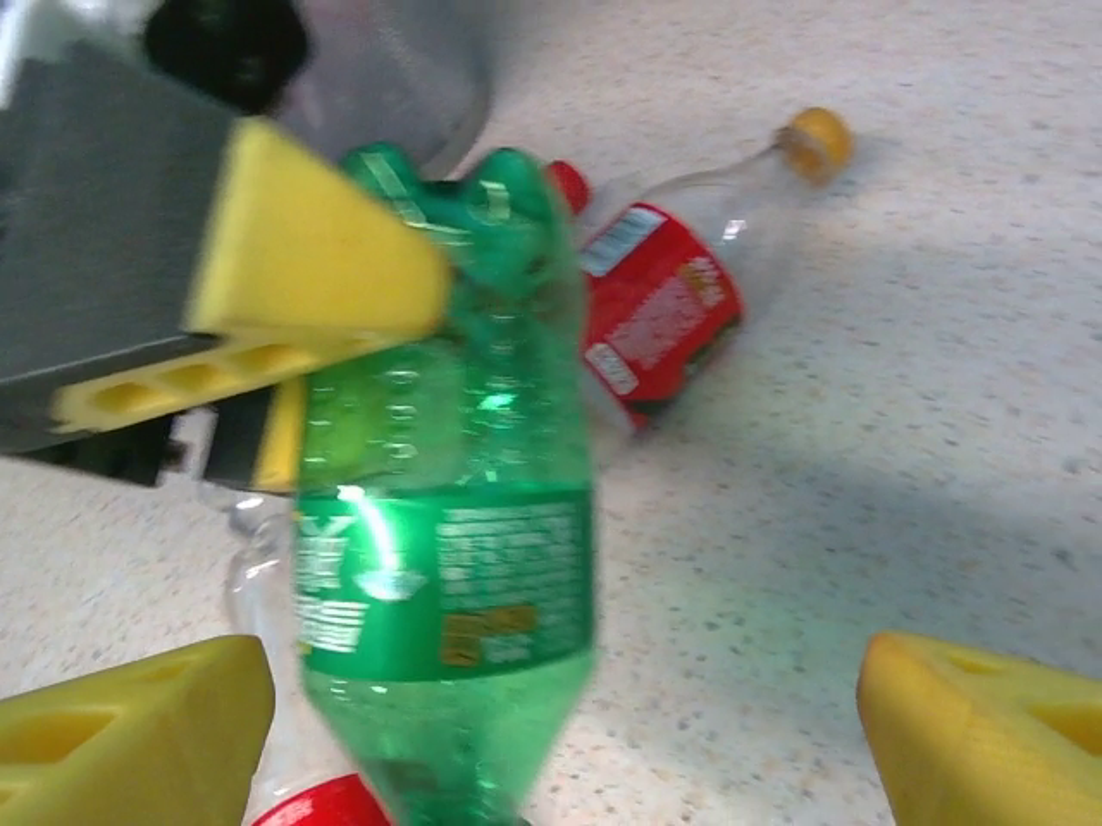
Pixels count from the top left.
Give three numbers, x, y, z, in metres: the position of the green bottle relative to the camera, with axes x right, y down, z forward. (-0.019, 0.016, 0.118)
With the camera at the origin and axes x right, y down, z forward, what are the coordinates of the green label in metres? (-0.017, 0.029, 0.117)
